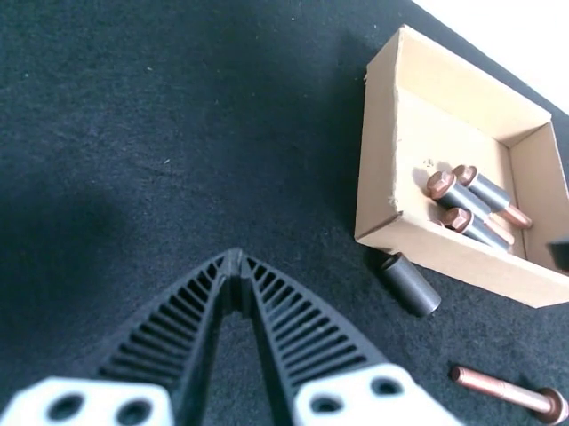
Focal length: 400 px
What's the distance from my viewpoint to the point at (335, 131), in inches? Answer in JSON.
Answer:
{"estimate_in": 11}
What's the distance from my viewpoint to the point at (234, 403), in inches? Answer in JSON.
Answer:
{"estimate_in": 7}
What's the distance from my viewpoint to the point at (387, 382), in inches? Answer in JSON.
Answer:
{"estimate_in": 3}
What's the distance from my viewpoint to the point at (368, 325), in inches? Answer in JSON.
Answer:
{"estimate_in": 8}
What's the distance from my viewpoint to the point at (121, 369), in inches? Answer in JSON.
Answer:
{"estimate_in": 3}
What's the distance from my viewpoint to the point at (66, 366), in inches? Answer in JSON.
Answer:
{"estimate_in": 6}
